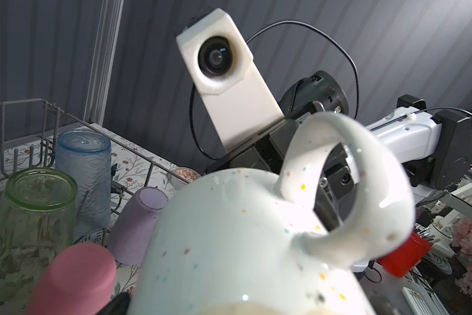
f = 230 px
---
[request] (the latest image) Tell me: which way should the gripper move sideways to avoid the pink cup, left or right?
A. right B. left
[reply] A. right
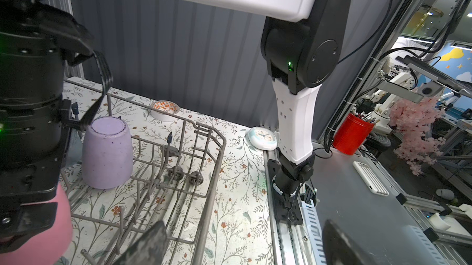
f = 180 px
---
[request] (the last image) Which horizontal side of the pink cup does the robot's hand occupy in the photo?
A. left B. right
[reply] B. right
